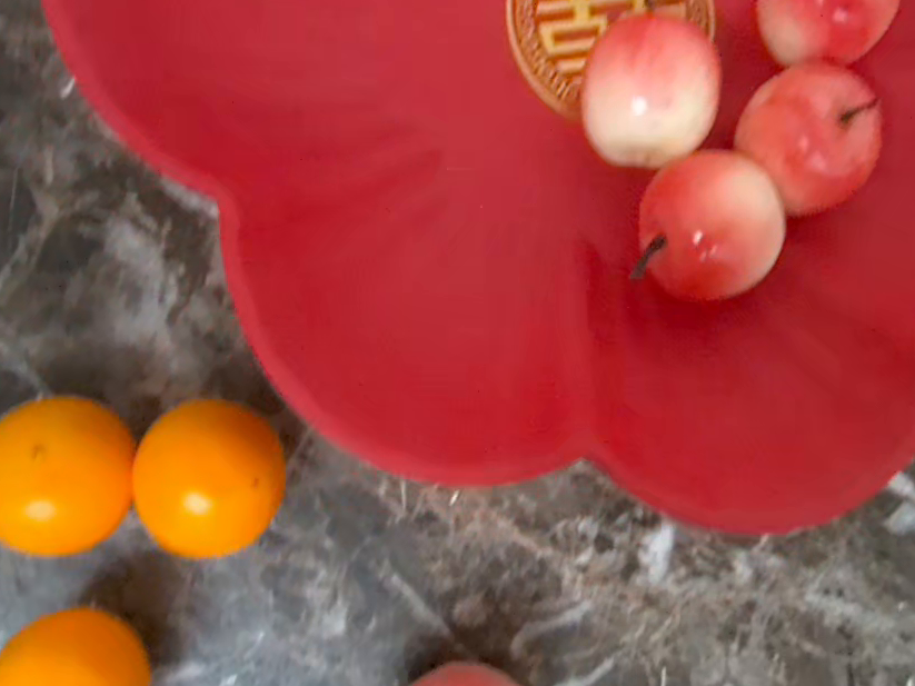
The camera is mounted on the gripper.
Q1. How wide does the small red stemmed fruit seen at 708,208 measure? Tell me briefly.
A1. 0.035 metres, roughly.

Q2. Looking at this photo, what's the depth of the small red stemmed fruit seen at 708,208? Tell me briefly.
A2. Close to 0.179 metres.

